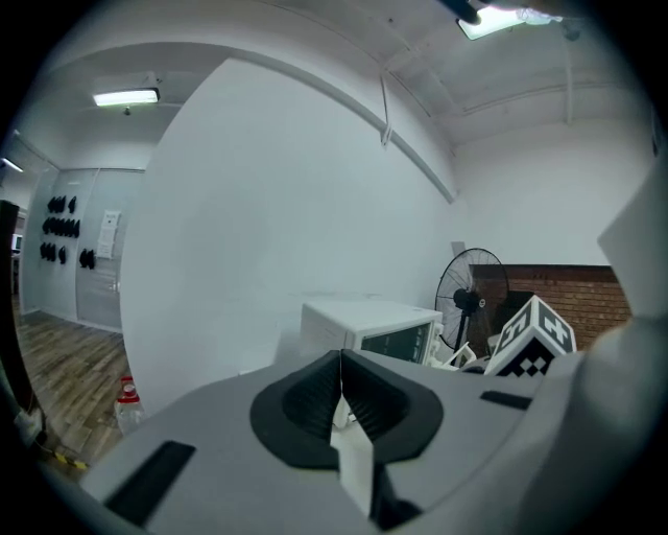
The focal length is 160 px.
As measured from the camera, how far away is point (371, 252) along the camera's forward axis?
778mm

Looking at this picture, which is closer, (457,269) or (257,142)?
(257,142)

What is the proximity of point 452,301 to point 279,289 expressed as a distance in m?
1.183

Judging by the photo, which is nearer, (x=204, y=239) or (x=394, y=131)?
(x=204, y=239)

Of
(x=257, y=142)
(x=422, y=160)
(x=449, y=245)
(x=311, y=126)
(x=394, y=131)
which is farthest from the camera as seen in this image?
(x=449, y=245)

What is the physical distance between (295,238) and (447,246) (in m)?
1.543

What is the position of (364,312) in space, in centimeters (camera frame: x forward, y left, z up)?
(42.2, -8.2, -12.3)

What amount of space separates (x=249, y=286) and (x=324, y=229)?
355mm

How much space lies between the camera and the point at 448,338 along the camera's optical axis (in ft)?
3.226

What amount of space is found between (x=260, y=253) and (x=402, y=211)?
0.863 metres

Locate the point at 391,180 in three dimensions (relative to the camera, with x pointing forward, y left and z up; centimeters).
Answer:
(87.1, -35.3, 55.0)

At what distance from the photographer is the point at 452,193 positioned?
1.387 meters

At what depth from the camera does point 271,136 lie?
0.483 meters

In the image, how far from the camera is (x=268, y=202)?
50.3 cm

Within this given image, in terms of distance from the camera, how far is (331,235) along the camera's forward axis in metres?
0.648

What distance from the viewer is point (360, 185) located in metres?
0.730

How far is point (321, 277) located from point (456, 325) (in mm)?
1160

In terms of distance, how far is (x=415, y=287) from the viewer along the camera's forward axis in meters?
1.043

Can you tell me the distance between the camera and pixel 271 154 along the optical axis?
49.2 cm

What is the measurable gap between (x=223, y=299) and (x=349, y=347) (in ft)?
1.346

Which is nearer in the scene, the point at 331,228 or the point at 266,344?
the point at 266,344

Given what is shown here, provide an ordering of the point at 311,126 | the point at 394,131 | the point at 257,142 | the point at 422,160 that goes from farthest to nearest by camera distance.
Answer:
1. the point at 422,160
2. the point at 394,131
3. the point at 311,126
4. the point at 257,142

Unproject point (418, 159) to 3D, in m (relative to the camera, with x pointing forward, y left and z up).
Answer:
(1.014, -0.657, 0.867)
